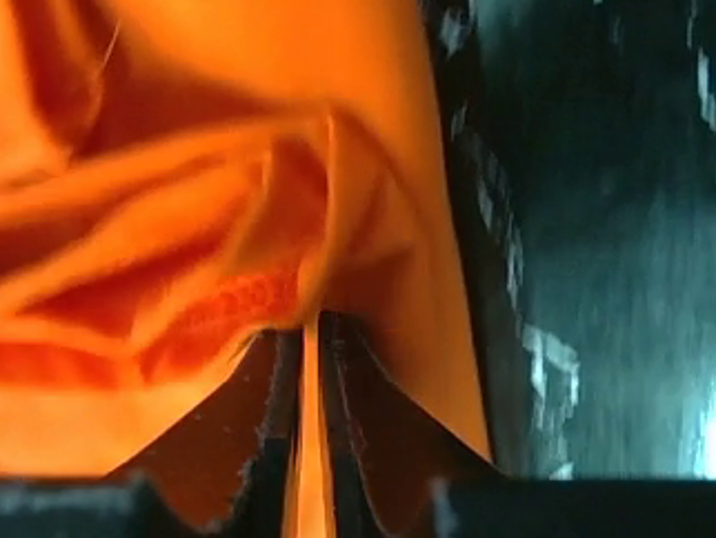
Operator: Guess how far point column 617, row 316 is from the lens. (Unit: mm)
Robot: 139 millimetres.
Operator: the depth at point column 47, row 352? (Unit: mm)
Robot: 156 millimetres.
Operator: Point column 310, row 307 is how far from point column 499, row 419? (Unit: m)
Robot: 0.050 metres.
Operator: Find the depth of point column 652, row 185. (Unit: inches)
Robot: 4.8 inches.
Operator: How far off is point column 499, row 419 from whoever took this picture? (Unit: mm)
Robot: 164 millimetres.
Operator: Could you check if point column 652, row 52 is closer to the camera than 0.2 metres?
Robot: Yes.
